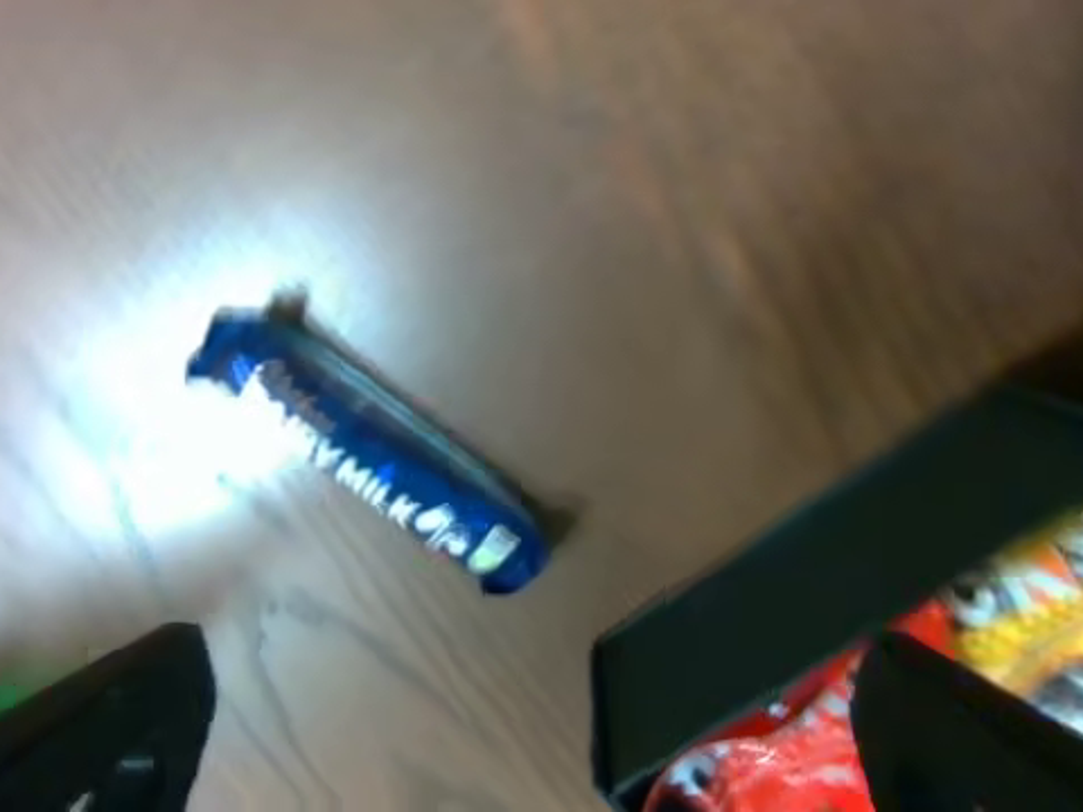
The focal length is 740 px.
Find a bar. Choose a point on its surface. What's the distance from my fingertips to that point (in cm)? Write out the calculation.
Where the fingertips would meet: pixel (520, 666), depth ≈ 9.5 cm
Bar: pixel (366, 454), depth ≈ 25.7 cm
Forward = object depth - fingertip depth = 25.7 - 9.5 = 16.2 cm
Right of the fingertips ≈ -5.5 cm
Down from the fingertips ≈ -1.7 cm
Straight-line distance = √(forward² + right² + down²) = √(16.2² + (-5.5)² + (-1.7)²) = 17.2 cm
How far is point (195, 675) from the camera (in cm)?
9.3
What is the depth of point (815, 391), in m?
0.265
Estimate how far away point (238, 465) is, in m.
0.289
